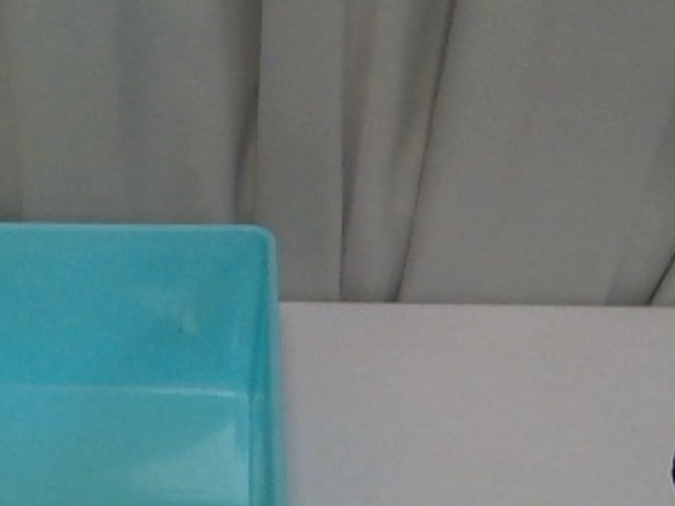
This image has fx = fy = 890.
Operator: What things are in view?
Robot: A bin, a curtain, a white surface
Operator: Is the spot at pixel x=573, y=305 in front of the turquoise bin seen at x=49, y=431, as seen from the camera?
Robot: no
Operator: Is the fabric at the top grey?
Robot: Yes, the fabric at the top is grey.
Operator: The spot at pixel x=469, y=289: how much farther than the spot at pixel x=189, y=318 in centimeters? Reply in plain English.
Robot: Seen from the camera, the spot at pixel x=469, y=289 lies further off than the spot at pixel x=189, y=318 by about 11.4 cm.
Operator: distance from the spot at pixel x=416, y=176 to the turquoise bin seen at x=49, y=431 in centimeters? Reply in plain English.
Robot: Taking depth into account, the spot at pixel x=416, y=176 and the turquoise bin seen at x=49, y=431 are 24.8 cm apart.
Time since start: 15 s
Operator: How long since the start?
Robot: 15 s
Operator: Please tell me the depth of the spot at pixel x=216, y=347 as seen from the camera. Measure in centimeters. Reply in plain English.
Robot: The image puts the spot at pixel x=216, y=347 at a depth of 46.6 cm.
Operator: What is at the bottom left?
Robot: A turquoise plastic bin
